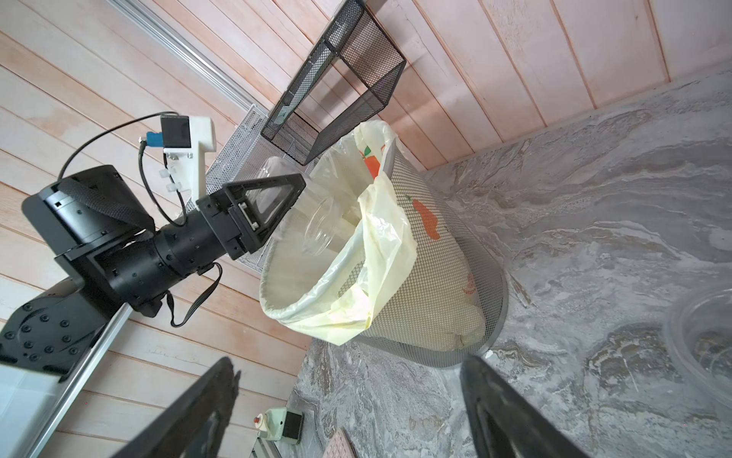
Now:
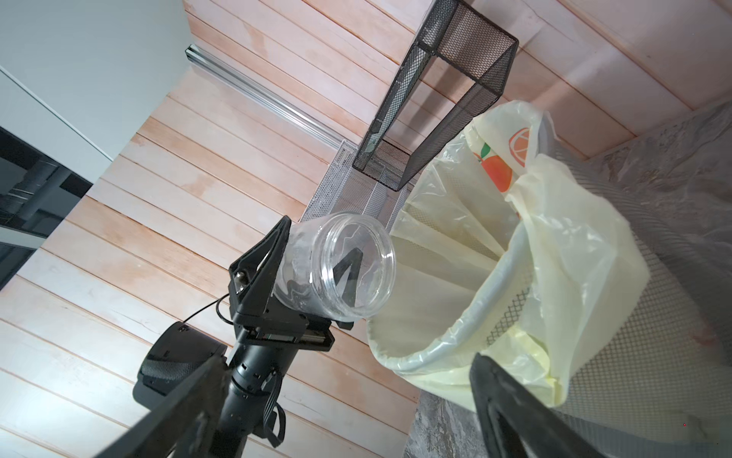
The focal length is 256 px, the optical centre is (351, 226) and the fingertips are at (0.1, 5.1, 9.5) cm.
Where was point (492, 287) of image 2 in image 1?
[341, 259]
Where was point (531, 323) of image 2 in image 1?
[363, 282]
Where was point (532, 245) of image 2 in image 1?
[364, 233]
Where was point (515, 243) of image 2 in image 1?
[357, 231]
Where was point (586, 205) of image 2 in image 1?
[393, 212]
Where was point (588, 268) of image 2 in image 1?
[390, 250]
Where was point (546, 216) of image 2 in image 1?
[373, 216]
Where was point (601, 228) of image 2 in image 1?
[397, 227]
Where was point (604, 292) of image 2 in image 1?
[394, 264]
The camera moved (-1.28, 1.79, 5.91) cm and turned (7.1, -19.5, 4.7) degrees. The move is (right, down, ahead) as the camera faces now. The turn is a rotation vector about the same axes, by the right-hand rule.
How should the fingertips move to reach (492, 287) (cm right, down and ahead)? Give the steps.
Match in image 1: (341, 259)
Lens distortion: small
Corrected for the turn = (341, 259) rotated by (-7.1, 19.5, -4.7) degrees = (436, 292)
Disparity in x = 436 - 492 = -56 px
Pixels from centre = 436 - 351 = 85 px
Depth = (focal length * move right - pixels from centre * move ahead) / disparity = (256 * (-1.28) - 85 * 5.91) / (-56) = (-327.68 - 502.35) / (-56) = -830.03 / (-56) = 14.8 cm
Right of the camera ≈ 8.2 cm
Down from the camera ≈ 3.3 cm
Offset = (right, down, depth) - fingertips = (8.2, 3.3, 14.8) - (0.1, 5.1, 9.5) = (8.1, -1.8, 5.3) cm
Would the fingertips close on that exact spot? no
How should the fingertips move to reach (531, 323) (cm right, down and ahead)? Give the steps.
Match in image 1: (363, 282)
Lens distortion: small
Corrected for the turn = (363, 282) rotated by (-7.1, 19.5, -4.7) degrees = (464, 318)
Disparity in x = 464 - 531 = -67 px
Pixels from centre = 464 - 351 = 113 px
Depth = (focal length * move right - pixels from centre * move ahead) / disparity = (256 * (-1.28) - 113 * 5.91) / (-67) = (-327.68 - 667.83) / (-67) = -995.51 / (-67) = 14.9 cm
Right of the camera ≈ 10.6 cm
Down from the camera ≈ 5.3 cm
Offset = (right, down, depth) - fingertips = (10.6, 5.3, 14.9) - (0.1, 5.1, 9.5) = (10.5, 0.2, 5.4) cm
Would the fingertips close on that exact spot? no
